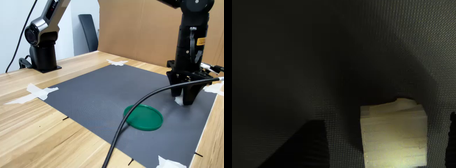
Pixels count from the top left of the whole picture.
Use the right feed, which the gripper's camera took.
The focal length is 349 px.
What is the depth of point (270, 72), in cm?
13.7
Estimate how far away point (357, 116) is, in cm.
14.7
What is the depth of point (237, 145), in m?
0.149
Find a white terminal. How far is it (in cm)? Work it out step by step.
Pixel: (394, 137)
Edges: (361, 139), (427, 133)
Apparent span = sqrt((427 - 361)^2 + (139 - 133)^2) = 66 px
Physical span: about 2.4 cm
Distance from the camera = focal length * physical span / apparent span = 349 * 2.4 / 66 = 12.7 cm
